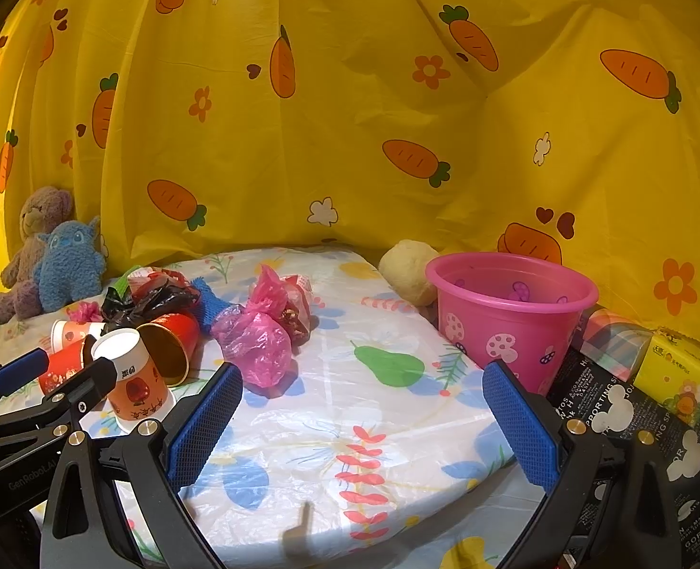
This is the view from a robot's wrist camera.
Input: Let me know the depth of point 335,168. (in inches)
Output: 22.5 inches
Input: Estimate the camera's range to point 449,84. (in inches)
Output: 20.5 inches
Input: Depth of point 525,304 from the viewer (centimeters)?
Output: 24.5 centimeters
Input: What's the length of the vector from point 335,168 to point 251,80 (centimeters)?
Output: 25.3 centimeters
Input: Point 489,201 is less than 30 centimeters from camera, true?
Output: nope
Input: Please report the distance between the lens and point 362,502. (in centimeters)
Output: 16.0 centimeters
